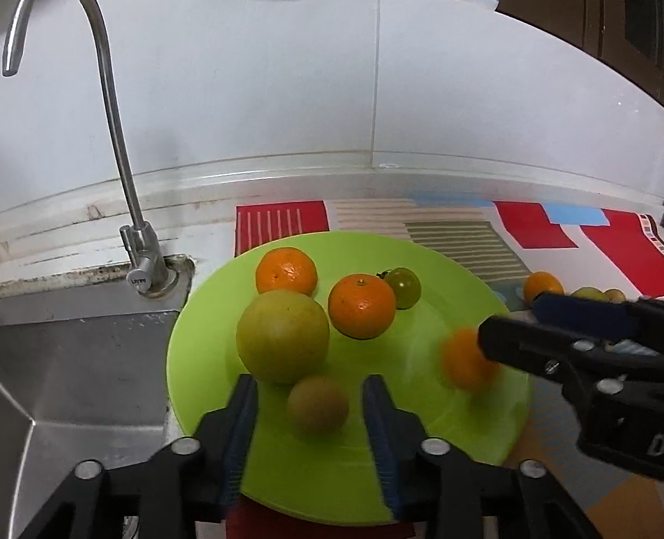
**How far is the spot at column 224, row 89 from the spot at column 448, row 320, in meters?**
Close to 0.278 m.

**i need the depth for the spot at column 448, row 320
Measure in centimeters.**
The camera is 22.2 cm from the spot at column 448, row 320.

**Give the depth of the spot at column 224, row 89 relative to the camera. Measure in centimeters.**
Estimated at 27.5 cm.

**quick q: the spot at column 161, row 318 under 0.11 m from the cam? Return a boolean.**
false

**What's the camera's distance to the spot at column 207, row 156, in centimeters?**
Estimated at 31.3 cm.

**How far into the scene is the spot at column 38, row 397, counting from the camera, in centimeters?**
Its depth is about 17.3 cm.

